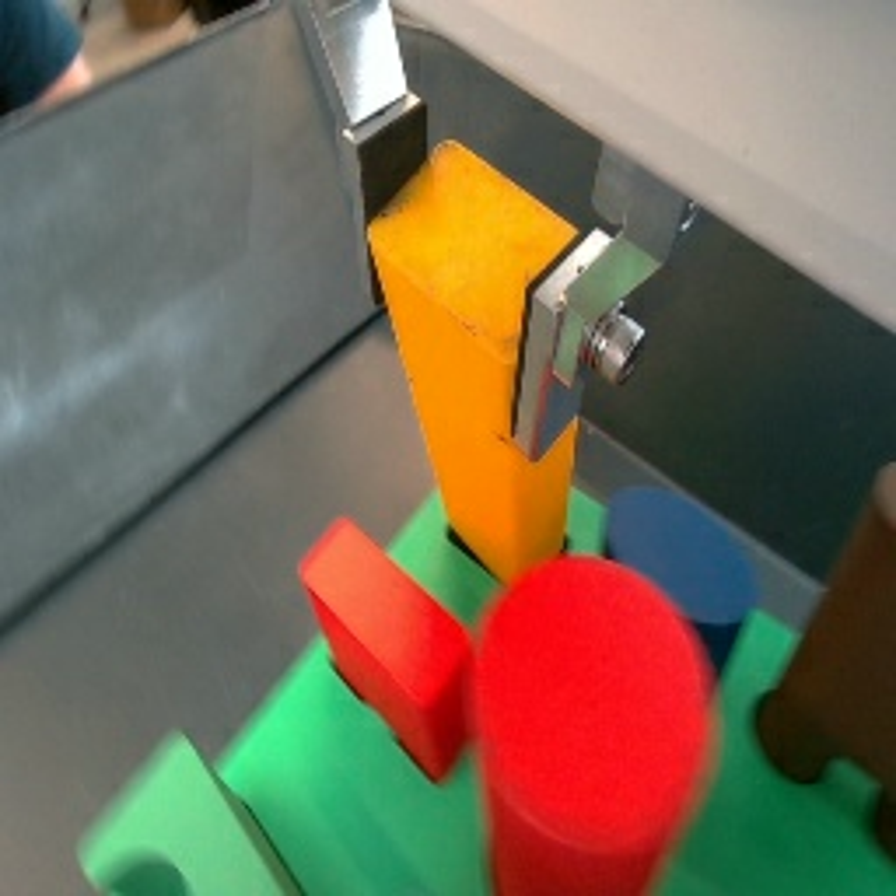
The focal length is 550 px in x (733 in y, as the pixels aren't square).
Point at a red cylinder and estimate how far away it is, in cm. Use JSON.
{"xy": [593, 694], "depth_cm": 11.1}
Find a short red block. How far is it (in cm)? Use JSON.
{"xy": [397, 645], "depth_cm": 17.9}
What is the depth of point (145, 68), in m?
0.404
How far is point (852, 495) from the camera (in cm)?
26.1
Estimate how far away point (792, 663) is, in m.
0.180
